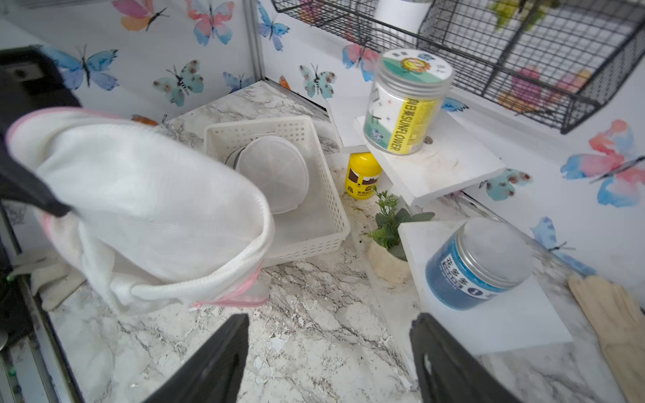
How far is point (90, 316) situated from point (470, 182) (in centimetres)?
59.5

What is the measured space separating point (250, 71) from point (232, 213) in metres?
0.86

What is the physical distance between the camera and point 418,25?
327mm

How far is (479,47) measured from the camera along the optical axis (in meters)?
0.41

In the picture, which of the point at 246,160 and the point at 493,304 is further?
the point at 246,160

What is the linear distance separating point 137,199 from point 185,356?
0.33m

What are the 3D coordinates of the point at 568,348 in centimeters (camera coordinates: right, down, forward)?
(41.7, 23.7, 38.5)

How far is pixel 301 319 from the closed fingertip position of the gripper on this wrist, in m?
0.32

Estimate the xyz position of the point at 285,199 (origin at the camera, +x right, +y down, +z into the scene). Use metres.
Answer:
(-0.083, 0.000, 0.481)

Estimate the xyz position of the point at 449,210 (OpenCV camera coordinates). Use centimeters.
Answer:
(29.6, 2.3, 53.3)

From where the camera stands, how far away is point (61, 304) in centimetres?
37.0

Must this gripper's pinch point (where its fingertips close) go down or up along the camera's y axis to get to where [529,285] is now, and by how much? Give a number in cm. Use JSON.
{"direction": "down", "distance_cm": 4.6}

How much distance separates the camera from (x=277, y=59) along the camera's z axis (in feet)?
2.57

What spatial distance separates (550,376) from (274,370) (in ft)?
1.43

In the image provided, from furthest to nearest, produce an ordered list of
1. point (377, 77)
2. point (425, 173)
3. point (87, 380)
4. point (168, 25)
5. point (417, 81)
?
1. point (168, 25)
2. point (87, 380)
3. point (425, 173)
4. point (377, 77)
5. point (417, 81)

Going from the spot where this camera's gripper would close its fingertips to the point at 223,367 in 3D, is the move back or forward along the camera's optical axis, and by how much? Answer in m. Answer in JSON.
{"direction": "back", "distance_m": 0.019}

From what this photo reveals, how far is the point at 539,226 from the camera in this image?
19.56 inches

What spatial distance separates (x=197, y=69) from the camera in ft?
2.34

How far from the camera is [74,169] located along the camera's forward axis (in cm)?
11.4

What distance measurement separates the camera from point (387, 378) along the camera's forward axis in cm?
34.3

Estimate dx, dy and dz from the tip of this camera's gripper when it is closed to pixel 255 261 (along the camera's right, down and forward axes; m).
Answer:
(-0.049, -0.010, 0.064)

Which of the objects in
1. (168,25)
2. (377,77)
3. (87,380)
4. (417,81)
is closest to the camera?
(417,81)

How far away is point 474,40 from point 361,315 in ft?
1.64

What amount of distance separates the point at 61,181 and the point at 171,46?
71.5 cm

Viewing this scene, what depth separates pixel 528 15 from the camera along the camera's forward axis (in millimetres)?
351

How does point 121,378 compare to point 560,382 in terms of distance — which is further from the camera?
point 560,382
